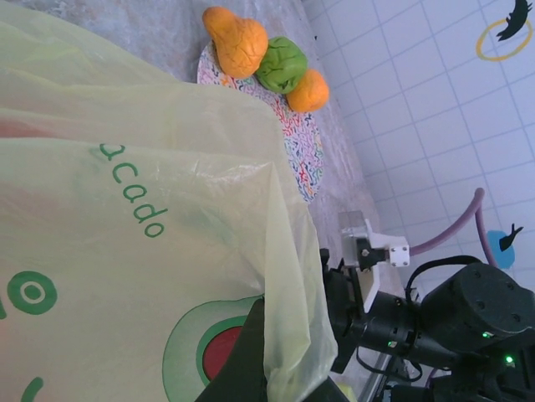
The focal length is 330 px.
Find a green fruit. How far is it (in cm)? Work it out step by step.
Pixel: (279, 73)
Endpoints: (270, 90), (293, 42)
Span in the image = √((293 - 270)² + (90 - 42)²) = 53 px
Real span ≈ 6.8 cm
Distance from the camera = focal length · real span / span in the image = 330 · 6.8 / 53 = 42.3 cm
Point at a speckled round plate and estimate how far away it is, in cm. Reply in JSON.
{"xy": [299, 129], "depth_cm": 52.1}
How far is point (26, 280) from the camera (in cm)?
18.3
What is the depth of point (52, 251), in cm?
19.2
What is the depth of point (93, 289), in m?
0.195
